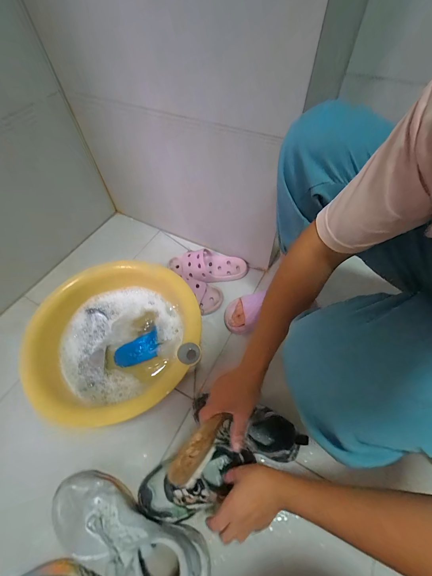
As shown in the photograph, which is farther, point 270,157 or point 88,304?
point 88,304

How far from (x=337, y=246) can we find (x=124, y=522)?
0.529m

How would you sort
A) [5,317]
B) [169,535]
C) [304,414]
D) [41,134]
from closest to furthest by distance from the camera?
[304,414], [169,535], [41,134], [5,317]

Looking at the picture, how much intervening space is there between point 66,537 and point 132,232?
740 mm

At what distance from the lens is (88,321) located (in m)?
0.615

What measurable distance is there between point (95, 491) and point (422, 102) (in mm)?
679

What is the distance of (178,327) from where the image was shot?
606 mm

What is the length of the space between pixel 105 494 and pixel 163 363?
24.0cm

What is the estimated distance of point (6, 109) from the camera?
0.485 meters

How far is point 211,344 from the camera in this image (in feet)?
2.063

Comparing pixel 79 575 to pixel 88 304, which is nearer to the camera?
pixel 79 575

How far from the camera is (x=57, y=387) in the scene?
47.0 cm

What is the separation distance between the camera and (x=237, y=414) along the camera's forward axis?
0.408m

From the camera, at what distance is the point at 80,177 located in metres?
0.702

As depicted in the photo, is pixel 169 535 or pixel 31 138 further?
pixel 31 138

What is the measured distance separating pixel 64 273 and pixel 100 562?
0.666 m

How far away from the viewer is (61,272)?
29.70 inches

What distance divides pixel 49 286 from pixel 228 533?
2.408 ft

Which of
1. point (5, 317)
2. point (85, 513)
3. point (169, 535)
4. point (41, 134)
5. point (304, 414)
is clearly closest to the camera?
point (304, 414)

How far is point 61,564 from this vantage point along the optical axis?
415 mm

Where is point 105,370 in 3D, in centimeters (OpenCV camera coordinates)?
(-24.6, 18.4, 55.5)

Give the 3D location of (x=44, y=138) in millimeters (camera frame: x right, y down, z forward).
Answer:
(-387, -339, 562)

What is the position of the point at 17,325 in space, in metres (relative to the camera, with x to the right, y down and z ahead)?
(-0.548, 0.102, 0.686)
